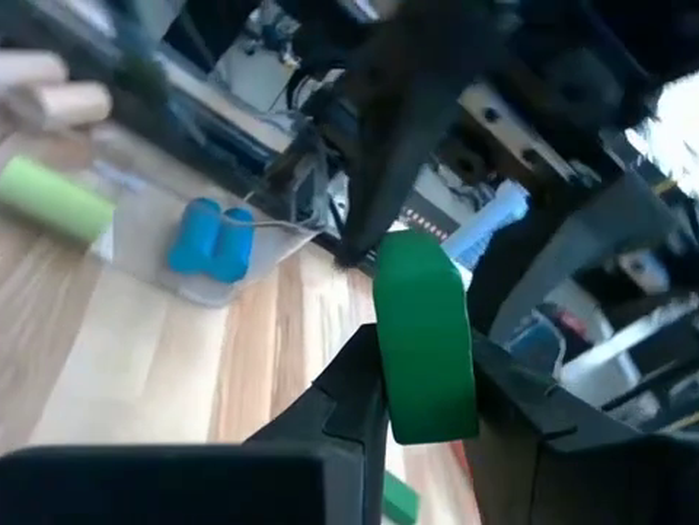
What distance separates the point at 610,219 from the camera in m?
0.141

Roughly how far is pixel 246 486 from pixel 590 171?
16.1 centimetres

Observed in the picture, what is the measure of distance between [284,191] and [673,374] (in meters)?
3.670

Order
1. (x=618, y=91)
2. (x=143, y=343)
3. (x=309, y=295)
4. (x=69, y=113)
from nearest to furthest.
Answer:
1. (x=618, y=91)
2. (x=143, y=343)
3. (x=69, y=113)
4. (x=309, y=295)

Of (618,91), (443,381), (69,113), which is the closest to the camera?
(443,381)

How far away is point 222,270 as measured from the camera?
0.365 meters

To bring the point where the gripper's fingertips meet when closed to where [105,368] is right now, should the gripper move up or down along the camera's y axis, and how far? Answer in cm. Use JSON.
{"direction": "down", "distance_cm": 4.1}

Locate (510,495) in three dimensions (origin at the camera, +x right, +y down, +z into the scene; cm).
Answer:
(2.5, 3.7, 7.2)

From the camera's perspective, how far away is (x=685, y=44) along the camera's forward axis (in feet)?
0.434

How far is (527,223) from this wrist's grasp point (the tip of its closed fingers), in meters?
0.076

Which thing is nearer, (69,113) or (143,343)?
(143,343)

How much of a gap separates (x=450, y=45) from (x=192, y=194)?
1.114 ft

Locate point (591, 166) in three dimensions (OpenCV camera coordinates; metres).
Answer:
(0.084, -0.033, 0.159)

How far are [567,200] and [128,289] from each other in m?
0.276

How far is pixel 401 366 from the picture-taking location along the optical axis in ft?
0.272

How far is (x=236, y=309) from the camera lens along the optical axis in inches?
14.77

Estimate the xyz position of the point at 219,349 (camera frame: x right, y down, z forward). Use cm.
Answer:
(-9.1, 6.1, 33.7)

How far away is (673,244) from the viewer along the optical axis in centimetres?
15.8

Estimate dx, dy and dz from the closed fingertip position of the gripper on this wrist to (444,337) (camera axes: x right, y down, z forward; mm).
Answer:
(0, -6, -26)

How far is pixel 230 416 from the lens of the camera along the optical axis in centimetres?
30.8

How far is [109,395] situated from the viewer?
0.264 m

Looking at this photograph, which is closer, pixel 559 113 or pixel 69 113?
pixel 559 113

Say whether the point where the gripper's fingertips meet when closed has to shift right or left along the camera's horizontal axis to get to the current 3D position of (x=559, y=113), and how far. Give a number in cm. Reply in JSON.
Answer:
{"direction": "right", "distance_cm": 5.3}

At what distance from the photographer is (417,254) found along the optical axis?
0.090 m

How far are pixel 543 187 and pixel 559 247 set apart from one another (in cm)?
3.8

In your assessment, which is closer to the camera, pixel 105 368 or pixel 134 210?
pixel 105 368
